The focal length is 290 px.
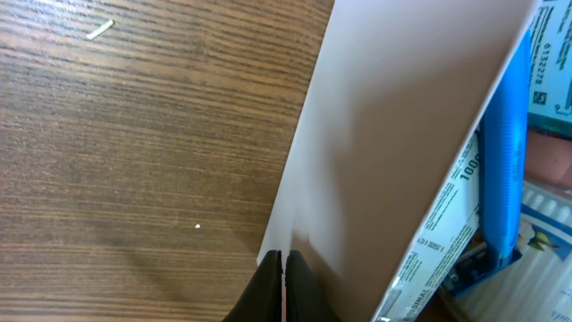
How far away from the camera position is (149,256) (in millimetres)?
155

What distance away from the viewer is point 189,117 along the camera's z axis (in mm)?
131

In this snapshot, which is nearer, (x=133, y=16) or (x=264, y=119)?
(x=133, y=16)

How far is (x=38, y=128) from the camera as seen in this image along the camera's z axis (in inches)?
4.75

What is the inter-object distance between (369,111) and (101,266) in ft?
0.51

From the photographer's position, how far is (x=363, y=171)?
0.263 ft

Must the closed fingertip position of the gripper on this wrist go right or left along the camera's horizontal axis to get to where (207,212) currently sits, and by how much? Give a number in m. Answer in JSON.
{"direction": "left", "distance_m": 0.040}

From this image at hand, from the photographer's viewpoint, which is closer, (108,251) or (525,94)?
(525,94)

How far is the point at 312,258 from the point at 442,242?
0.06 m

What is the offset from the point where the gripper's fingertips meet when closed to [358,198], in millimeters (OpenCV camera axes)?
(21, -24, -15)

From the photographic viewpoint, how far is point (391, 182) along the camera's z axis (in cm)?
6.9

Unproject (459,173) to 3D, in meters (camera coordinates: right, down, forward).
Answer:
(0.064, 0.005, 0.106)

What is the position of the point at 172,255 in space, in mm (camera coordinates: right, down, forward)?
(-62, 51, 157)

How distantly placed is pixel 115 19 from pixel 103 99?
0.03 metres

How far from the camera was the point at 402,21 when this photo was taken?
0.245 feet

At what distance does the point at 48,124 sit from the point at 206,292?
0.12 metres

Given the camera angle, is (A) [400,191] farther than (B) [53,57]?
No

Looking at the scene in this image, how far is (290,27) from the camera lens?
4.94 inches

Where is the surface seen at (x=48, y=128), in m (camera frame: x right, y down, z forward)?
(-0.100, -0.014, 0.121)

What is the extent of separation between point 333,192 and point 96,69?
0.349ft

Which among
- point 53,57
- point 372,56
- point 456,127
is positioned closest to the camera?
point 456,127

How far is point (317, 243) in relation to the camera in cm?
9.8

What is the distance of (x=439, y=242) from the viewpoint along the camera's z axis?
11.4 cm

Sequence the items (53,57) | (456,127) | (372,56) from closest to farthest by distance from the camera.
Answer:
(456,127) → (372,56) → (53,57)

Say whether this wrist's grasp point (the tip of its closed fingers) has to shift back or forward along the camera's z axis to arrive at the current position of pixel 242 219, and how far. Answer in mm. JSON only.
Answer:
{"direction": "forward", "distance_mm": 62}

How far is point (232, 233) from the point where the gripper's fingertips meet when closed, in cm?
7.0

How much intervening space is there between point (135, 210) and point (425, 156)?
135 millimetres
